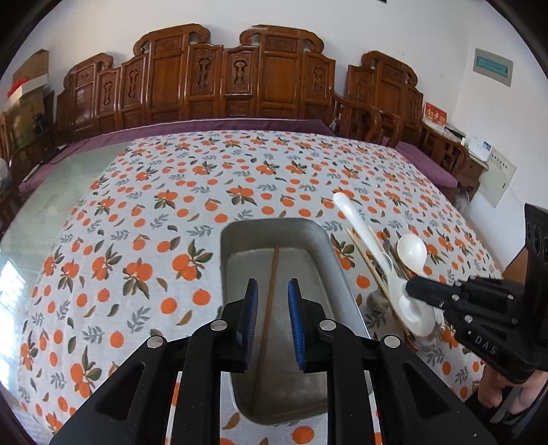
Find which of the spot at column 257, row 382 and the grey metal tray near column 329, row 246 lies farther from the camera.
the grey metal tray near column 329, row 246

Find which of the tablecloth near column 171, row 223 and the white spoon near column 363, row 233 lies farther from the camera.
the tablecloth

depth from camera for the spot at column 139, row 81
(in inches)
34.3 in

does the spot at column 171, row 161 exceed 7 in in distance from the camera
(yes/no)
yes

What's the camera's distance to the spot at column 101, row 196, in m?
0.335 m

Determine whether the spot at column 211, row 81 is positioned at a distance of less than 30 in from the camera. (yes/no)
no

